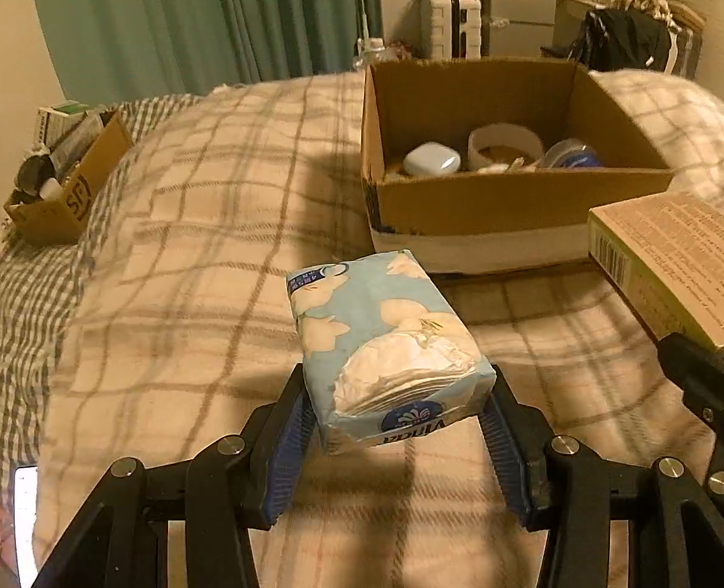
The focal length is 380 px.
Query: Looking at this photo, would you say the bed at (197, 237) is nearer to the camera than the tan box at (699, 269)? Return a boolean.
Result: False
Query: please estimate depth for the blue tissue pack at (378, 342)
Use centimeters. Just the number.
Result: 10.1
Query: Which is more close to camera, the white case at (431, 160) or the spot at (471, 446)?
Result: spot at (471, 446)
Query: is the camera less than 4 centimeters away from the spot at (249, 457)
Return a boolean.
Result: False
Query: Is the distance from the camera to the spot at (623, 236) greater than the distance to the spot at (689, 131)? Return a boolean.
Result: False
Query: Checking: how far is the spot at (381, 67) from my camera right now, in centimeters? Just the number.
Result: 30.3
